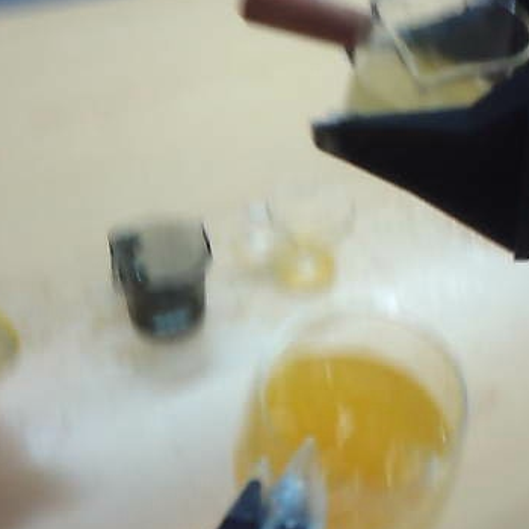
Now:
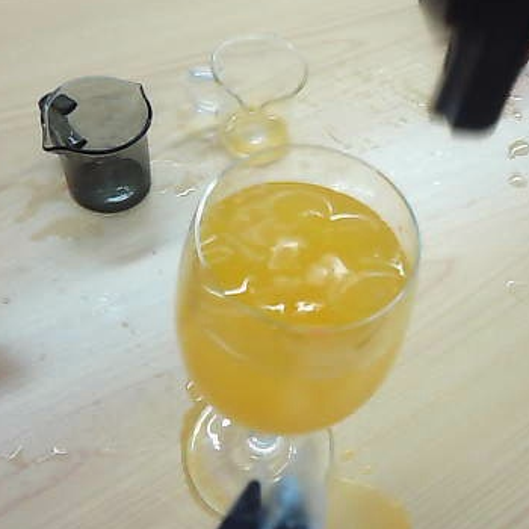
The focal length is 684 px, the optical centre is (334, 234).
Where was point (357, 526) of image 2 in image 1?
out of view
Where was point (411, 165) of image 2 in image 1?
[453, 295]
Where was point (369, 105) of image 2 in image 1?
[411, 237]
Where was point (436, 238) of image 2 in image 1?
[478, 367]
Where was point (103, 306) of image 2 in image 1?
[155, 429]
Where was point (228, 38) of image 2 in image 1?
[281, 176]
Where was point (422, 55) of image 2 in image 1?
hidden
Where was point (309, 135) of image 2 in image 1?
[354, 265]
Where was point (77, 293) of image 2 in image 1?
[132, 416]
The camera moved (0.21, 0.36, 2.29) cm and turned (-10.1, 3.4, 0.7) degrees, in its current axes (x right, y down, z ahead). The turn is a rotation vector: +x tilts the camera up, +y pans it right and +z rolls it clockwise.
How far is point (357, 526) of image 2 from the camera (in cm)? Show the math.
In image 1: out of view, so can't triangulate
Depth ≈ 34.1 cm
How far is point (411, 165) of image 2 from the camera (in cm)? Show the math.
In image 1: (453, 295)
Lens distortion: small
Without the rotation = (453, 295) rotated by (10.1, -3.4, -0.7) degrees = (411, 173)
Shift in y = 173 - 165 = 8 px, too small to triangulate
Depth ≈ 48.2 cm
